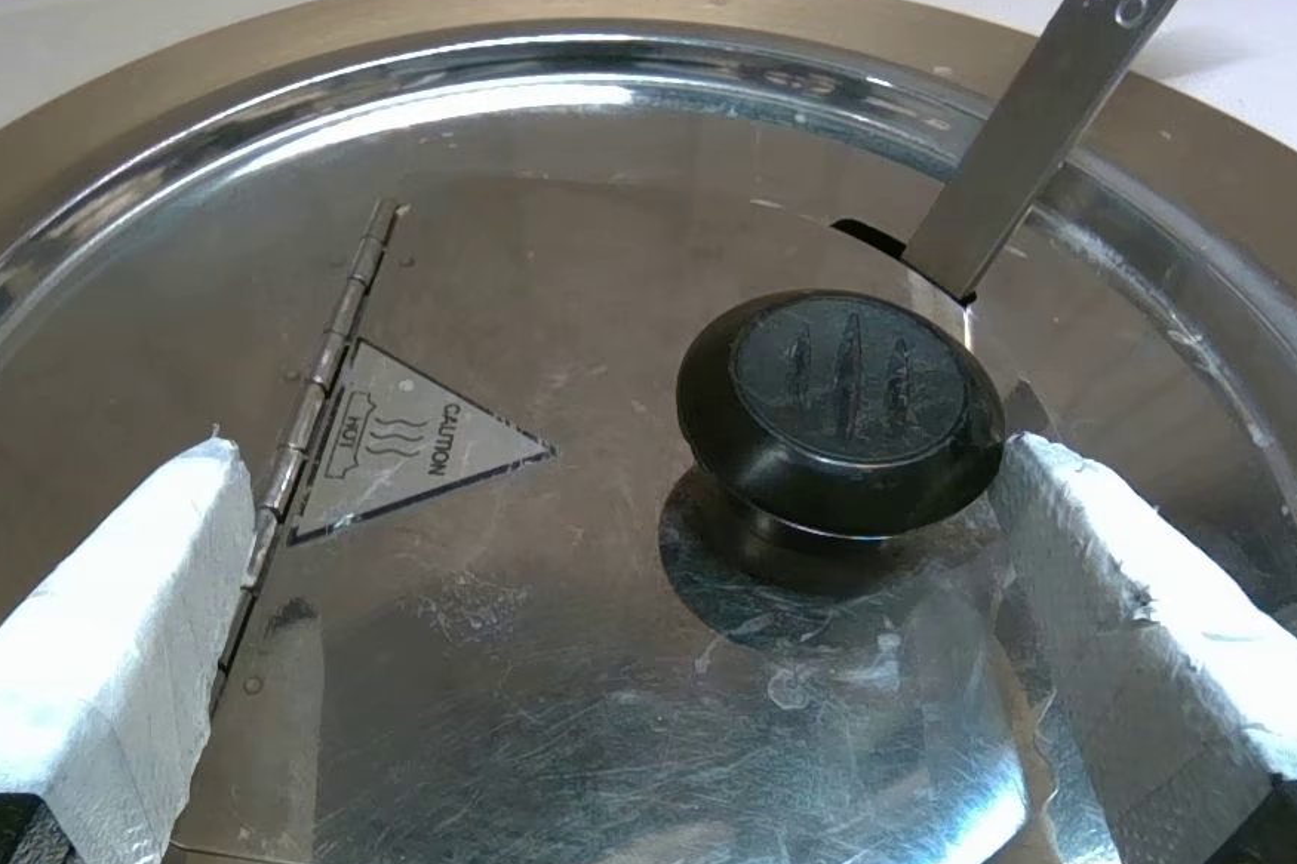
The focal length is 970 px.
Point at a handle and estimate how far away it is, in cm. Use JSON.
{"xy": [1027, 126], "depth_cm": 16.3}
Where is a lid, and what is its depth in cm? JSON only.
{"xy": [537, 720], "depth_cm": 12.8}
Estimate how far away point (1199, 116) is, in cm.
19.7
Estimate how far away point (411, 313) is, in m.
0.174
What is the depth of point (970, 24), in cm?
21.8
